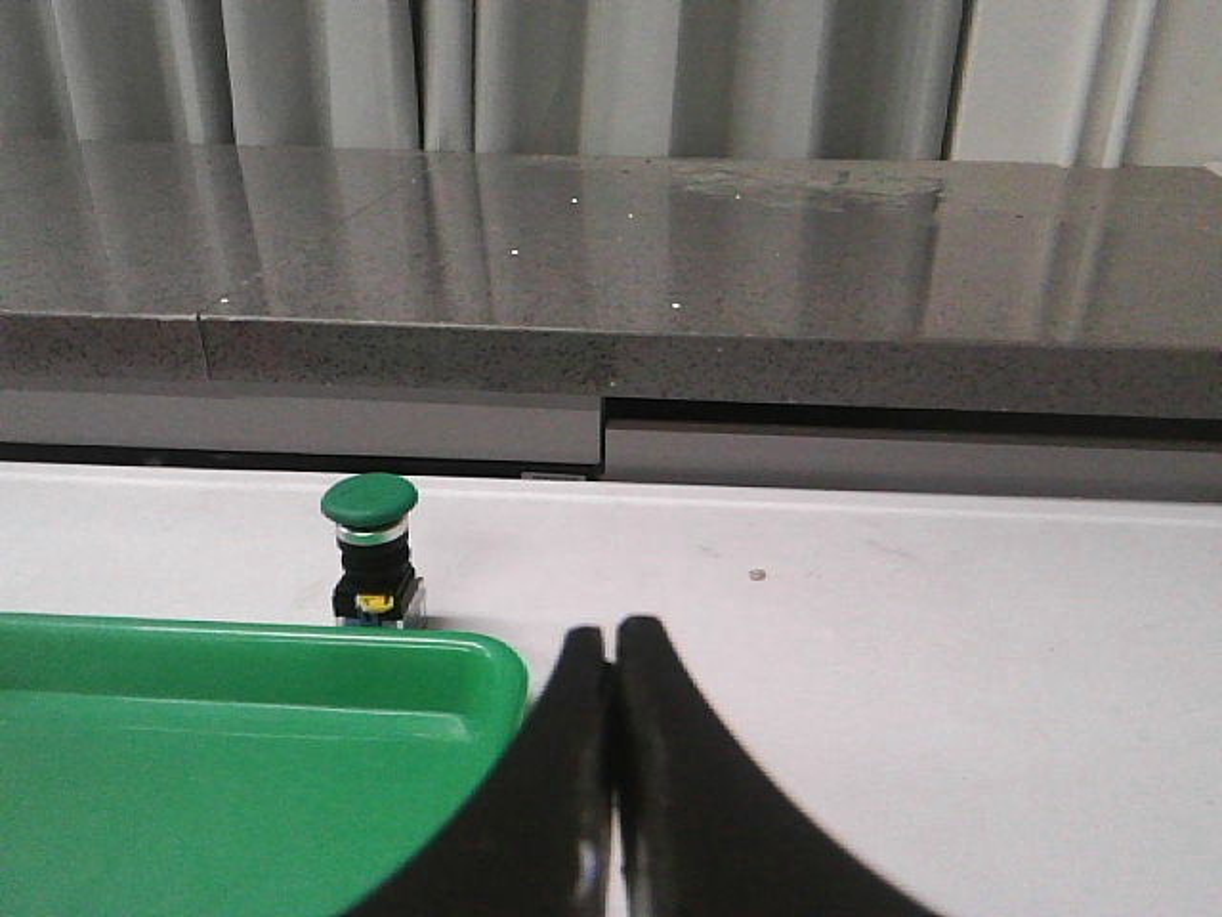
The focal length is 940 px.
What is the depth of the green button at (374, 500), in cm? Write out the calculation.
True span ≈ 3.8 cm
Endpoints: (321, 500), (417, 500)
Span in pixels = 417 − 321 = 96 px
Depth = focal length × true span / span in pixels = 940 × 3.8 / 96 = 37.2 cm
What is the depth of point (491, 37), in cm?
93.0
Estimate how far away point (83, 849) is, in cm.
31.5
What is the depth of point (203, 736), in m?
0.365
